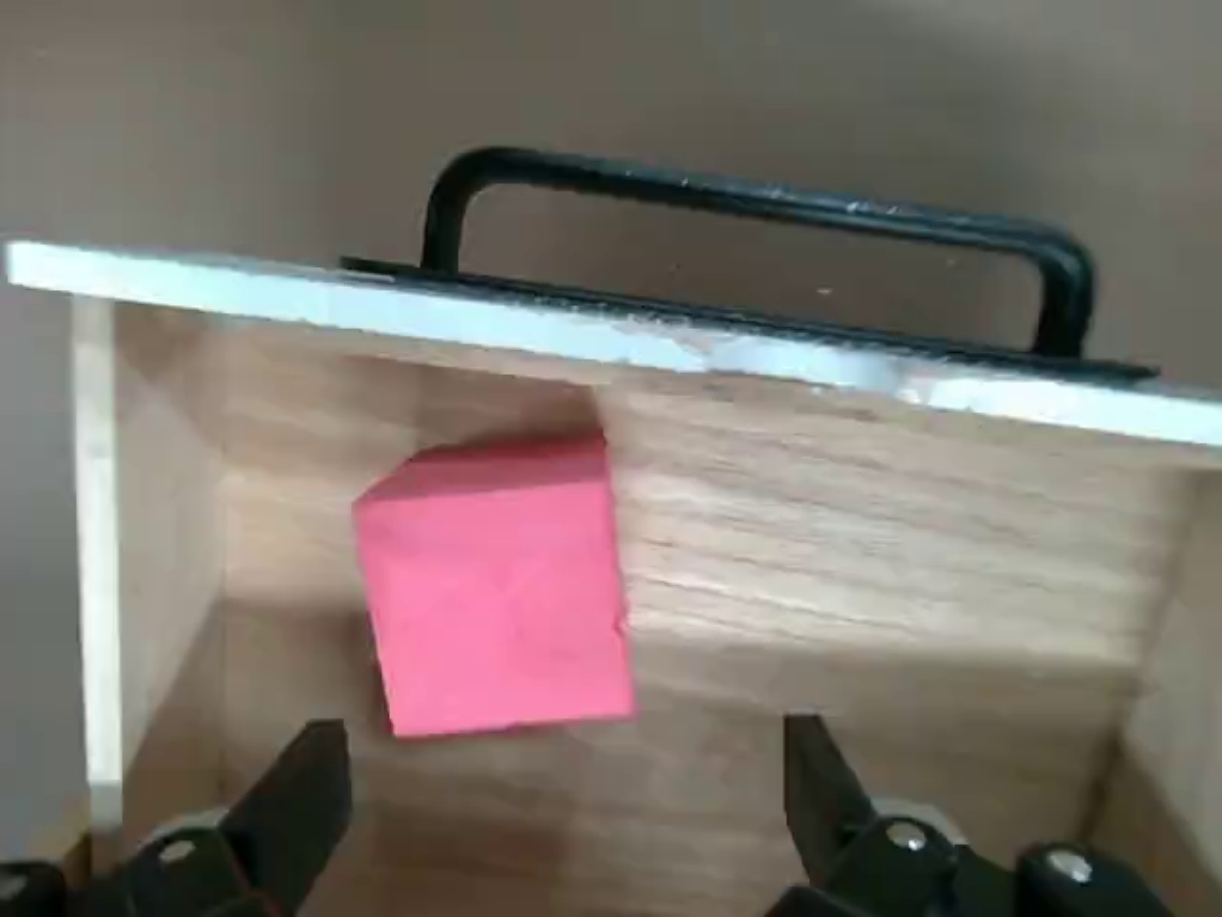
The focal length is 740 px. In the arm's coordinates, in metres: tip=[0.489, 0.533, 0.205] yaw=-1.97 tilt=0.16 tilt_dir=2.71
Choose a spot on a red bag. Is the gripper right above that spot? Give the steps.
Red bag: pixel (503, 585)
Spot straight below the gripper: (576, 684)
Offset right in the picture: about -0.015 m
Offset up in the picture: about 0.024 m
Picture right, in the arm's axes = (cos(yaw), sin(yaw)) = (cos(-1.97), sin(-1.97)) = (-0.389, -0.921)
Picture up, in the arm's axes = (-sin(yaw), cos(yaw)) = (0.921, -0.389)
Move = offset right * picture right + offset up * picture up = -0.015 * (-0.389, -0.921) + 0.024 * (0.921, -0.389) = (0.028, 0.004) m
Goal = tip + move = (0.489, 0.533) + (0.028, 0.004) = (0.517, 0.537) m
Length of the move = sqrt(0.028^2 + 0.004^2) = 0.028 m
Lined up (within 0.02 m)? 0.028 >= 0.02, so no
